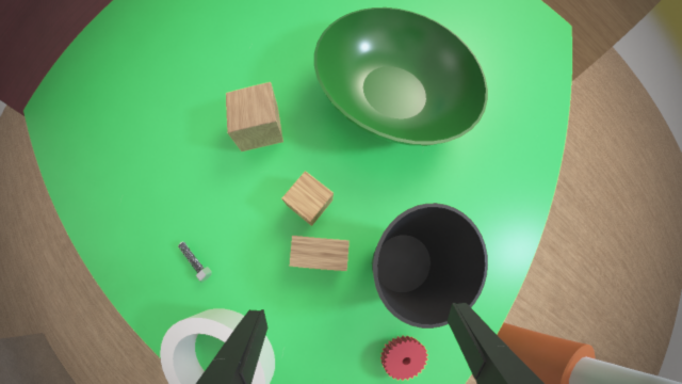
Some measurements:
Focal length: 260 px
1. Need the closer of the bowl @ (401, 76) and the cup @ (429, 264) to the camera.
cup
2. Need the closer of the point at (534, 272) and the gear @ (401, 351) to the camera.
gear @ (401, 351)
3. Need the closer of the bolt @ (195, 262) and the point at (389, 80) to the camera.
bolt @ (195, 262)
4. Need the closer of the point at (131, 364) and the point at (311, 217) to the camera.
point at (311, 217)
